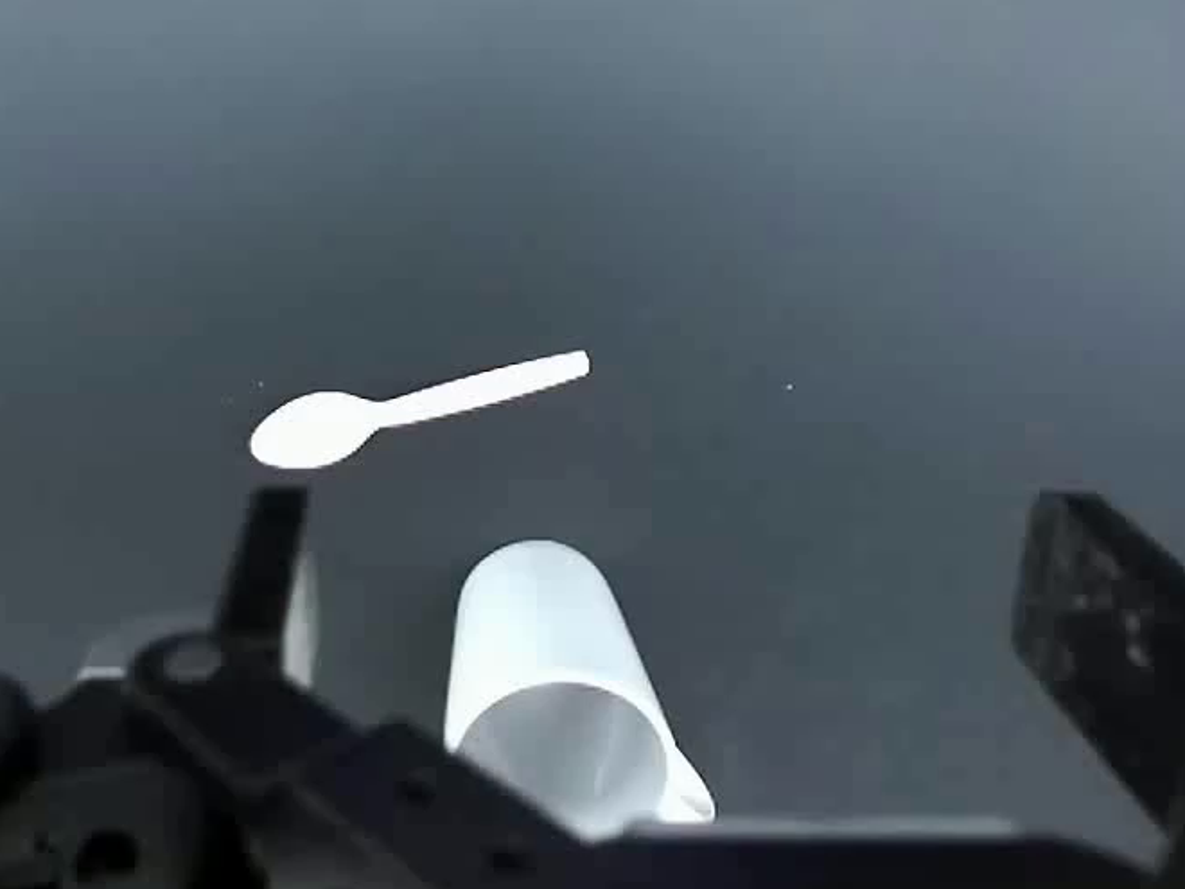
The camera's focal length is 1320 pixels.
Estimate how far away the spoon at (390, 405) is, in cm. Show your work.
True size ≈ 12.5 cm
Opposite edges: (252, 452), (530, 359)
Size in pixels = √((530 - 252)² + (452 - 359)²) = 293 px
Distance from the camera = focal length · true size / size in pixels = 1320 · 12.5 / 293 = 56.3 cm
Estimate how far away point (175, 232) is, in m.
0.54
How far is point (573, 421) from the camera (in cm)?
56.8
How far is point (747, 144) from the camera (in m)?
0.53
